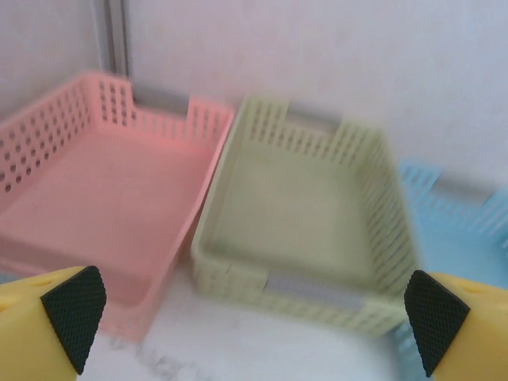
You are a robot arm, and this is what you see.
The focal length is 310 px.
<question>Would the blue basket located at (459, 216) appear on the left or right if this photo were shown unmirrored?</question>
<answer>right</answer>
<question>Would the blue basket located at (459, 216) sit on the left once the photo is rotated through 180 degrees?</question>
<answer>yes</answer>
